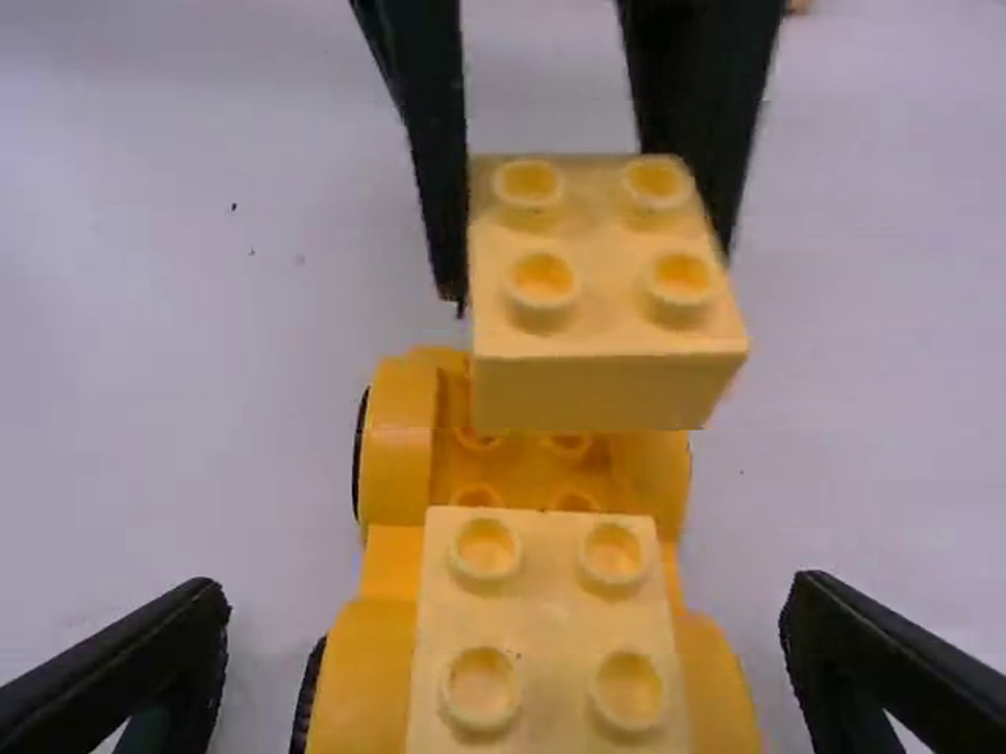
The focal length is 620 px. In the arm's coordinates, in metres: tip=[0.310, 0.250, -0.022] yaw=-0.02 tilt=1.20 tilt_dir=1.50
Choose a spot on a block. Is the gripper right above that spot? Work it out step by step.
Block: at (609, 329)
Going straight down, the gripper lands at: (509, 610)
Error right in the image: about 0.007 m
Error up in the image: about 0.014 m
Image right, in the arm's axes = (cos(yaw), sin(yaw)) = (cos(-0.02), sin(-0.02)) = (1.000, -0.020)
Image up, in the arm's axes = (-sin(yaw), cos(yaw)) = (0.020, 1.000)
Move = error right * image right + error up * image up = 0.007 * (1.000, -0.020) + 0.014 * (0.020, 1.000) = (0.007, 0.014) m
Target = tip + move = (0.310, 0.250) + (0.007, 0.014) = (0.317, 0.264) m
Length of the move = sqrt(0.007^2 + 0.014^2) = 0.016 m
Lined up (within 0.02 m)? 0.016 < 0.02, so yes
